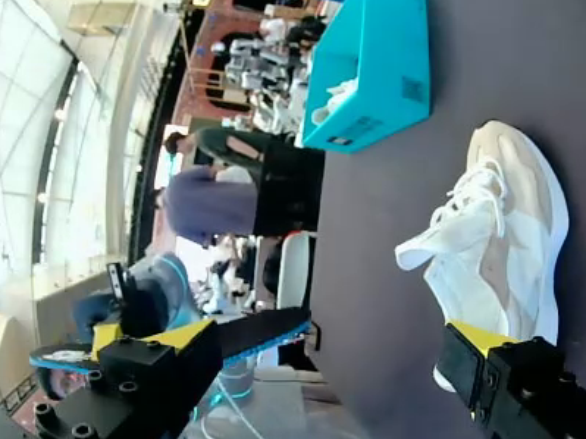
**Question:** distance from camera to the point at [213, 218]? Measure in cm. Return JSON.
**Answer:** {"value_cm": 214.6}

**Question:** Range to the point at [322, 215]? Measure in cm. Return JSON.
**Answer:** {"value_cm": 100.0}

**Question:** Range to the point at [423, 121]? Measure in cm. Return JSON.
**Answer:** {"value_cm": 48.9}

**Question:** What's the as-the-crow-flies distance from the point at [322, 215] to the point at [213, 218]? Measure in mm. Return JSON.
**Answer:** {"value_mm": 1321}

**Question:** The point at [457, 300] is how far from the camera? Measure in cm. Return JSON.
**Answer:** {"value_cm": 27.3}

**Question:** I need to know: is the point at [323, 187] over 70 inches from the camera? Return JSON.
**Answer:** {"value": false}

